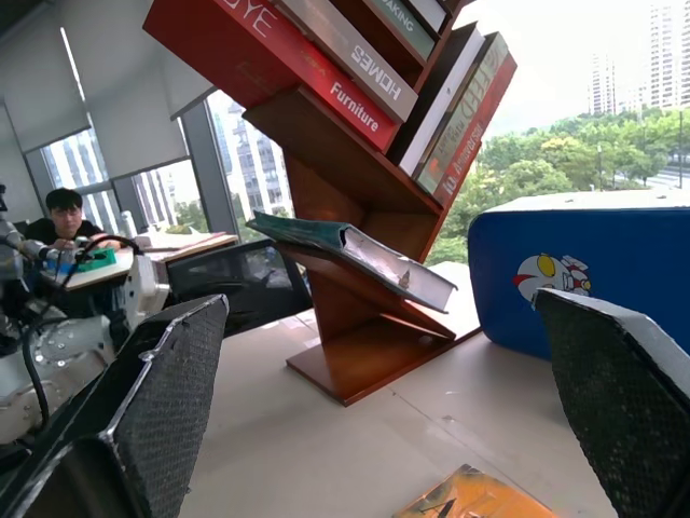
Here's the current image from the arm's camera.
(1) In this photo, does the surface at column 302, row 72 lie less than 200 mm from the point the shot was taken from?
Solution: no
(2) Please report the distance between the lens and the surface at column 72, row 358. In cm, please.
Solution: Estimated at 38.8 cm.
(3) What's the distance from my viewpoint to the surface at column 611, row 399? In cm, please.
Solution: I'd say 7.3 cm.
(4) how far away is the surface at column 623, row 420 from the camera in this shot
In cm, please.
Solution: 7.0 cm from the camera.
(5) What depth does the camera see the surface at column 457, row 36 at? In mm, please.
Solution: It's about 471 mm away.
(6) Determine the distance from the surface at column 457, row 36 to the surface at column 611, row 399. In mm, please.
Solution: 489 mm
